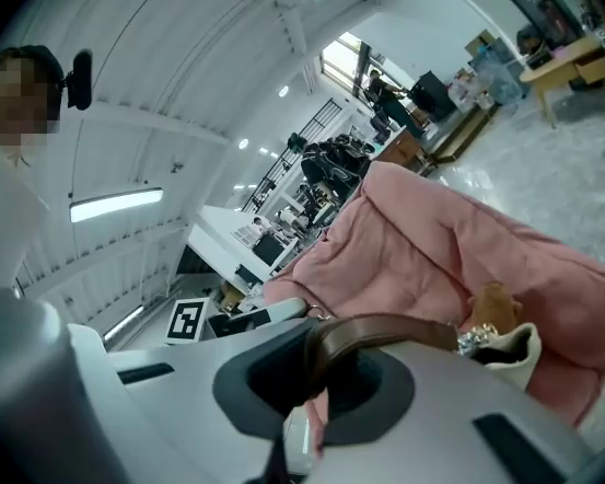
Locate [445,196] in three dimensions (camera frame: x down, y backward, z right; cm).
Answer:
(-10.6, -29.4, 32.9)

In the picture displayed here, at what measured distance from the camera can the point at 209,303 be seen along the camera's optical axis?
19.6cm

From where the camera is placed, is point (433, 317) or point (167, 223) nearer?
point (433, 317)

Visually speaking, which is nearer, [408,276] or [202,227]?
[408,276]

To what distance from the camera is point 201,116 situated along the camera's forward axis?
5.556 feet

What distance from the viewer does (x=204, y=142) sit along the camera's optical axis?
6.901 ft

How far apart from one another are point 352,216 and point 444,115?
3.416 meters

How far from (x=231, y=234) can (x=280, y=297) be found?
2976mm

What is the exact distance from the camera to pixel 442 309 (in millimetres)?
328

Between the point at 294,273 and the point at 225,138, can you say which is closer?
the point at 294,273

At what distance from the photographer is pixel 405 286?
0.409 m

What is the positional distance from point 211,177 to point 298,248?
196.5cm

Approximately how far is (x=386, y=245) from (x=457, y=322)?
292mm

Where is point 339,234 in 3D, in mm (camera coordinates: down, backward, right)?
(-22, -497, 114)

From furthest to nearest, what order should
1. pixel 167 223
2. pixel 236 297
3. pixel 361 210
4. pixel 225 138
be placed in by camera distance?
1. pixel 236 297
2. pixel 167 223
3. pixel 225 138
4. pixel 361 210

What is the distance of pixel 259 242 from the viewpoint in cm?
321.6

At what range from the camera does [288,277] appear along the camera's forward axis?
0.579 m

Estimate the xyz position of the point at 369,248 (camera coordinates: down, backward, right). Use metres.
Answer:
(0.018, -0.463, 0.197)

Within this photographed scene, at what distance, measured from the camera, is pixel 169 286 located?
3.841 meters

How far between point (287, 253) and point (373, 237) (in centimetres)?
244.9

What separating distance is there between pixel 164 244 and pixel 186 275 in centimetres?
184.4

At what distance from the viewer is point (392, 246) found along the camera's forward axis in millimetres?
444

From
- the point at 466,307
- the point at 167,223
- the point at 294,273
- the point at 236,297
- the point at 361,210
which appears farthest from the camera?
the point at 236,297
